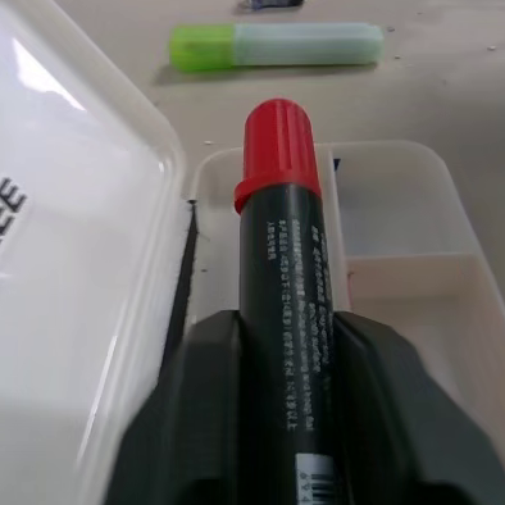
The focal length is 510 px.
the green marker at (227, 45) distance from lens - 0.251 m
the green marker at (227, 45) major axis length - 0.107 m
